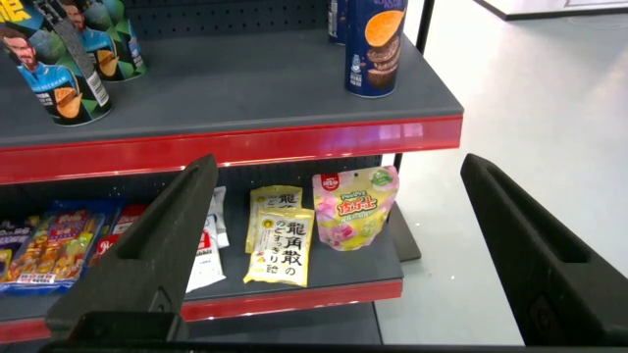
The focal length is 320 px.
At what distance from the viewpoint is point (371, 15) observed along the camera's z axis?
0.34 metres

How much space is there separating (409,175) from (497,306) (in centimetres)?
70.2

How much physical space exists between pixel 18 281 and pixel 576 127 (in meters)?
2.57

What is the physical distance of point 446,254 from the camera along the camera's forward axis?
1336 mm

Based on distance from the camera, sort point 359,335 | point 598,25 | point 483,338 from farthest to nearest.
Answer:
point 598,25, point 483,338, point 359,335

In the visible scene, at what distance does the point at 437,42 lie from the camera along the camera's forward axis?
2.58m

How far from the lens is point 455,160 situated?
1709 millimetres

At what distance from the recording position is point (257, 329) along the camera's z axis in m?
0.98

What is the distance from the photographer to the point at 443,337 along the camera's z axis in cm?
111.0

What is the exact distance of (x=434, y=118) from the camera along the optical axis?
37.8 centimetres

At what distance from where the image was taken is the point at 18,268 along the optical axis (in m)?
0.66

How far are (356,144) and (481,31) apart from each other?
2.97 metres

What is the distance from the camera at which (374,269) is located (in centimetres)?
69.8

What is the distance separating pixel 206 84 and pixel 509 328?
1.28 metres

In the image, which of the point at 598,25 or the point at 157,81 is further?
the point at 598,25

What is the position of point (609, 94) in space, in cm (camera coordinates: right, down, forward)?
(200.0, -55.7, 211.7)

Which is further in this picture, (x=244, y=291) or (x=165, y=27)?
(x=244, y=291)

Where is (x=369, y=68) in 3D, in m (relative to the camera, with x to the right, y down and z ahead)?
(0.068, -0.129, 0.375)

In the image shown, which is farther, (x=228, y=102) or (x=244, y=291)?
(x=244, y=291)

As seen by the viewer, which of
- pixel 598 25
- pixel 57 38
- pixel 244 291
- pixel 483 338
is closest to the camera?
pixel 57 38

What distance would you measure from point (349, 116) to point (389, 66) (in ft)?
0.25

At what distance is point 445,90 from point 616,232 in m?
1.58

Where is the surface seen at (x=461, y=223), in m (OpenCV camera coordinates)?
(0.680, 0.207, 1.443)
